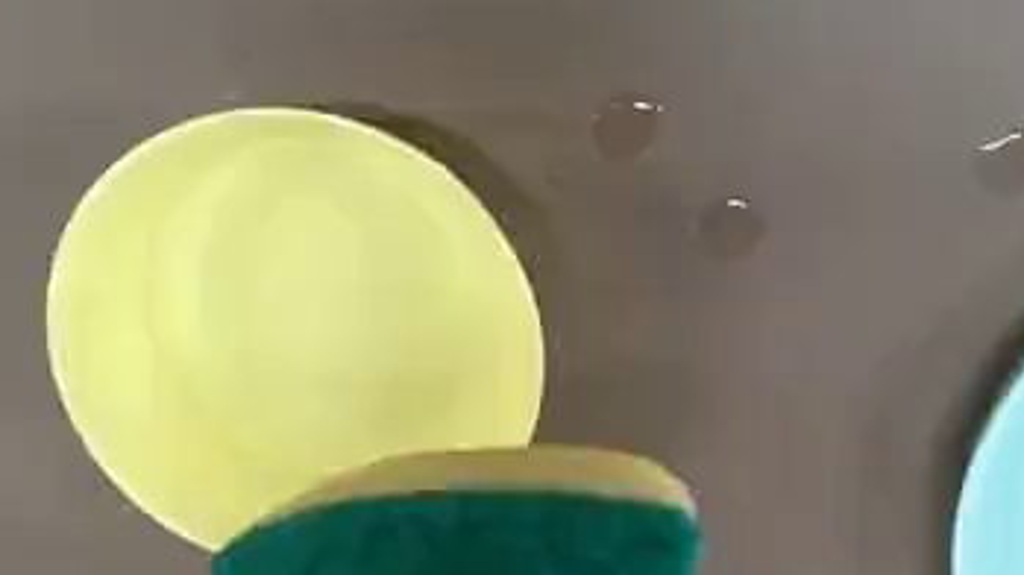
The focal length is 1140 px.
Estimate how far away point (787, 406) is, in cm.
32.4
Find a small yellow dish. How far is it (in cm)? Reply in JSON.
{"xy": [289, 303], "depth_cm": 30.7}
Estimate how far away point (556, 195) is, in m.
0.300
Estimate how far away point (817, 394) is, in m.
0.322
